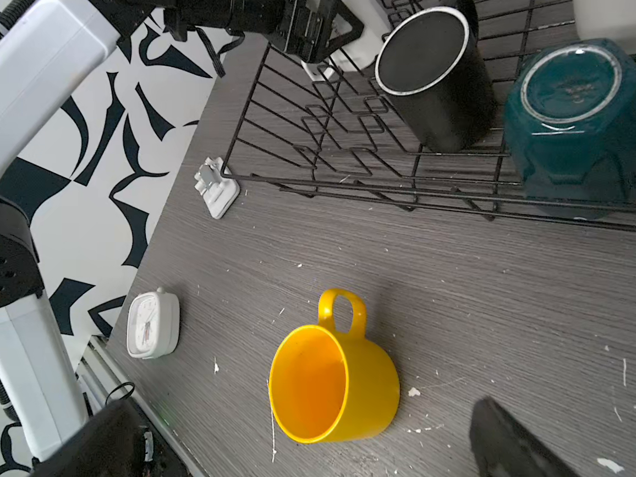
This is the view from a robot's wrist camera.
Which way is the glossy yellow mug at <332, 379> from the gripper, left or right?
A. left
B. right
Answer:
B.
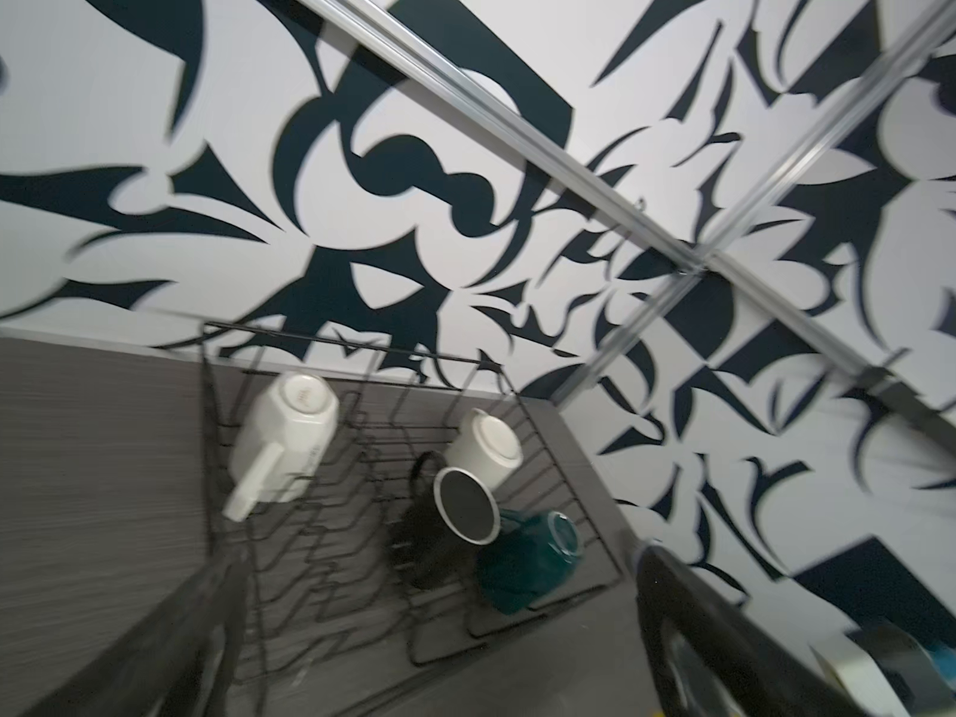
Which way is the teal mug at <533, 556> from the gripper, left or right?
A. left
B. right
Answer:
B.
